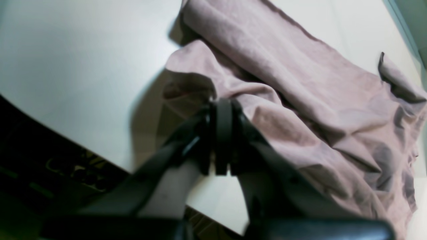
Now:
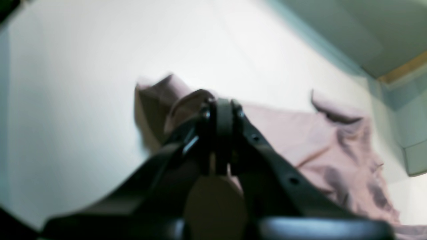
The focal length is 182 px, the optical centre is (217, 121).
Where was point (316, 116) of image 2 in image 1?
[381, 84]
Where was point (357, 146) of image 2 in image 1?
[409, 130]
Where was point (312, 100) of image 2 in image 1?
[380, 64]
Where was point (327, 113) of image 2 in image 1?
[392, 85]
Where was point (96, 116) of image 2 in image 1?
out of view
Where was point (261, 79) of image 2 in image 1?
[337, 16]
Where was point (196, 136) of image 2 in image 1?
on the gripper
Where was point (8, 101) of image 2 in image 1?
out of view
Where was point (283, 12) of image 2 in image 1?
out of view
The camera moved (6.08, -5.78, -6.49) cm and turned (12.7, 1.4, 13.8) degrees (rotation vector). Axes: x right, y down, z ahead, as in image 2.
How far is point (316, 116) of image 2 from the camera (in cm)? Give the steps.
Same point in image 1: (381, 84)
Lens distortion: small
With the camera's turn undone = (381, 84) rotated by (-12.7, -1.4, -13.8) degrees = (359, 90)
Shift in x = 359 - 316 = 43 px
Pixels from centre = 359 - 217 = 142 px
Depth = (focal length * move right - pixels from centre * move ahead) / shift = (182 * 6.08 - 142 * (-6.49)) / 43 = (1106.56 - (-921.58)) / 43 = 2028.14 / 43 = 47.2 cm
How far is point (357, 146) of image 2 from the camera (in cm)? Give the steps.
Same point in image 1: (409, 130)
Lens distortion: too large to triangulate
Depth by eye: about 48.5 cm
